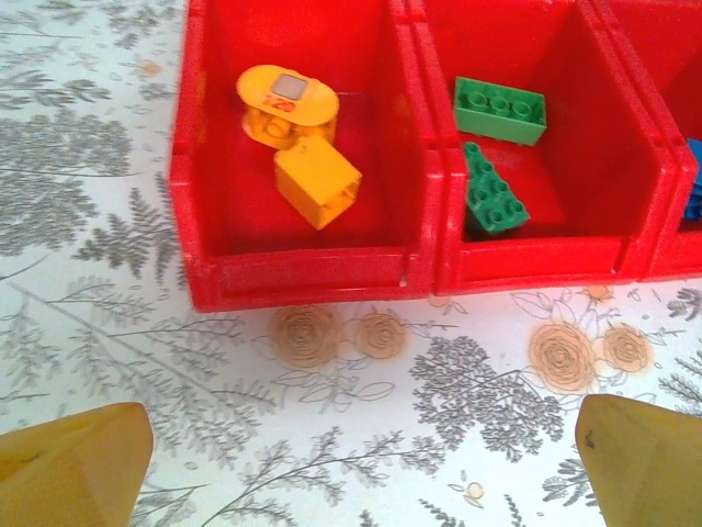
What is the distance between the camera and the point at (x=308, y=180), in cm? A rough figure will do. 24
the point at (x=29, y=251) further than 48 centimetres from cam no
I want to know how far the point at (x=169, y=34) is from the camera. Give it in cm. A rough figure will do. 32
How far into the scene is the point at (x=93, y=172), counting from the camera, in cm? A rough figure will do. 26
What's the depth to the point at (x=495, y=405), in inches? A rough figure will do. 9
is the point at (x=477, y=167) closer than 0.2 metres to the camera no
